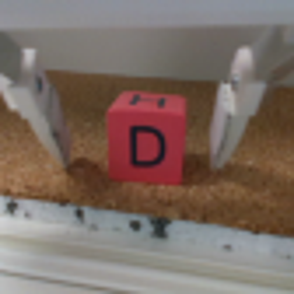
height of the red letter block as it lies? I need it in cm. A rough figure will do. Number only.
4

